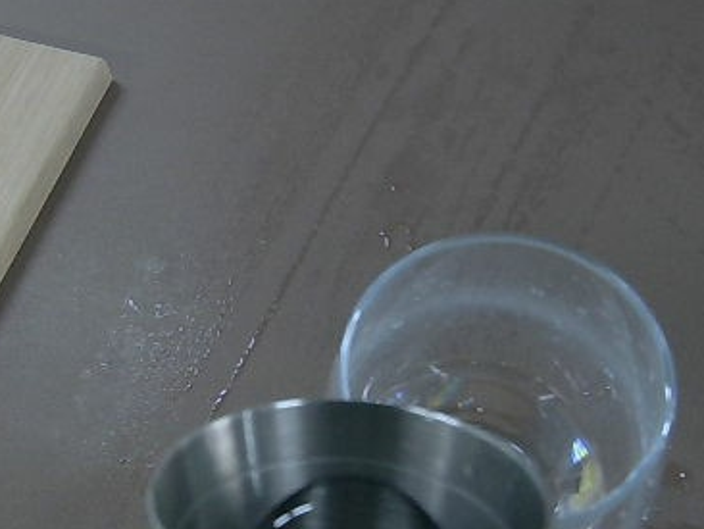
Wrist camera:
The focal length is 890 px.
In this image, the depth of pixel x=85, y=0 is roughly 49.5 cm.
The Euclidean distance from pixel x=456, y=64 to pixel x=424, y=141 measures 4.9 cm.
In camera coordinates, pixel x=641, y=172 has a depth of 42.1 cm.
Seen from the camera, pixel x=391, y=10 lies at a depth of 47.7 cm.
Looking through the camera, pixel x=424, y=141 is about 43.7 cm away.
Relative to the camera, pixel x=456, y=64 sits at a depth of 45.7 cm.
